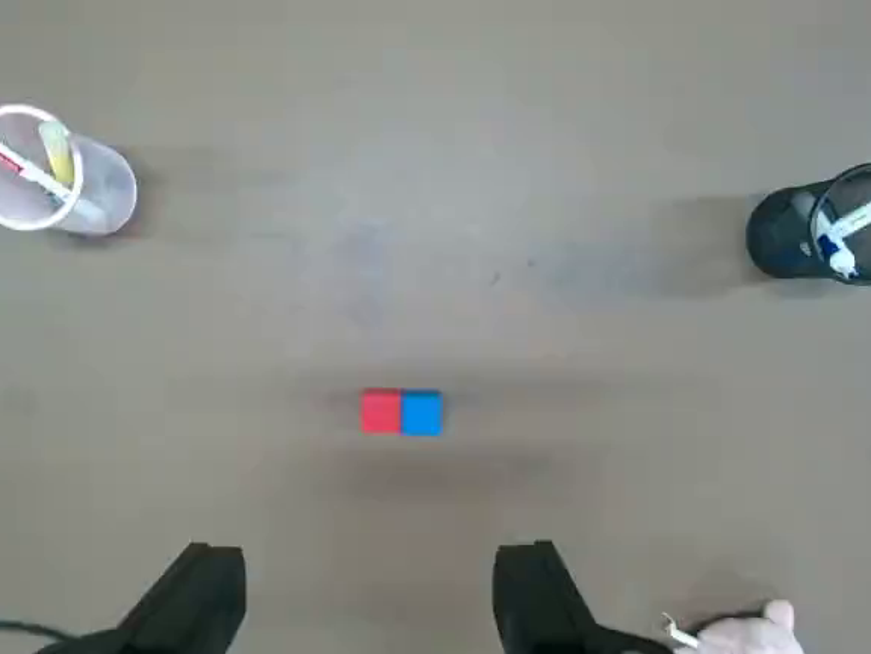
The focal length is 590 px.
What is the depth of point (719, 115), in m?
0.510
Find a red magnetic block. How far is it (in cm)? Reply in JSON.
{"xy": [383, 414], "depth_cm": 52.2}
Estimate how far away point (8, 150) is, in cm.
44.2
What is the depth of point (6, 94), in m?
0.512
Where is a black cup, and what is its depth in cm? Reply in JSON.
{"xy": [823, 244], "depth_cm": 45.6}
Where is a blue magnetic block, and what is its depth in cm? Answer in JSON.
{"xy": [424, 414], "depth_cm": 52.2}
